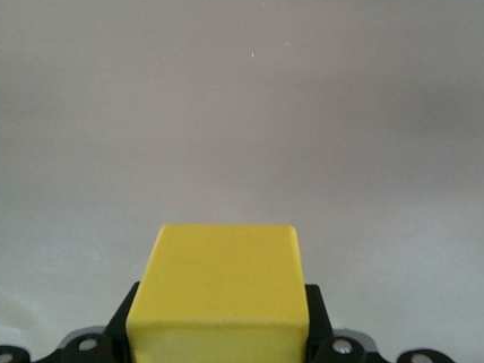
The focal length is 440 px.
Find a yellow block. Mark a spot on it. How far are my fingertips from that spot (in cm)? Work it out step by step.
Where the fingertips would meet: pixel (229, 308), depth ≈ 16.4 cm
Yellow block: pixel (218, 322), depth ≈ 11.5 cm
Ahead = object depth − fingertip depth = 11.5 − 16.4 = -4.9 cm
Right of the fingertips ≈ 0.0 cm
Down from the fingertips ≈ -1.4 cm
Straight-line distance = √(ahead² + right² + down²) = √((-4.9)² + 0.0² + (-1.4)²) = 5.1 cm
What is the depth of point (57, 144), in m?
0.507
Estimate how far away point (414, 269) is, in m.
0.658
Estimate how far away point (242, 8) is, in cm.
43.2
